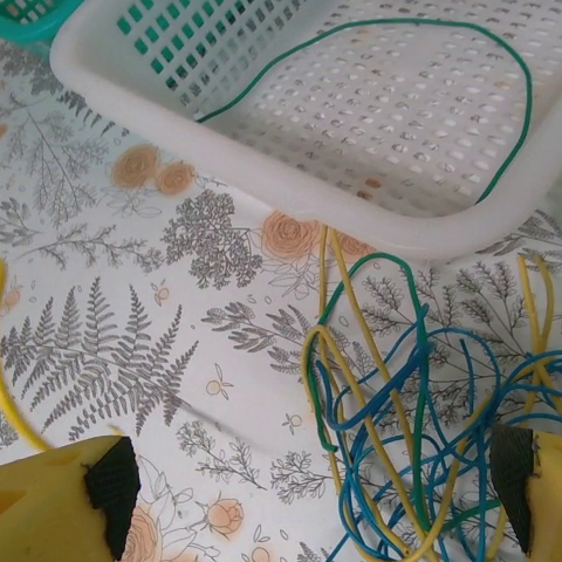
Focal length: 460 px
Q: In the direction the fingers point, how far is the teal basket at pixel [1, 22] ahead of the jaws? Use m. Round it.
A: approx. 0.24 meters
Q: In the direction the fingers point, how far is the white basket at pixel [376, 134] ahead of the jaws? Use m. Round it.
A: approx. 0.23 meters
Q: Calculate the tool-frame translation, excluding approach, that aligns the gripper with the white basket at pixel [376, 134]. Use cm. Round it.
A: right: 4 centimeters / up: 3 centimeters
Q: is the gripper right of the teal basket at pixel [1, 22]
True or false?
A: true
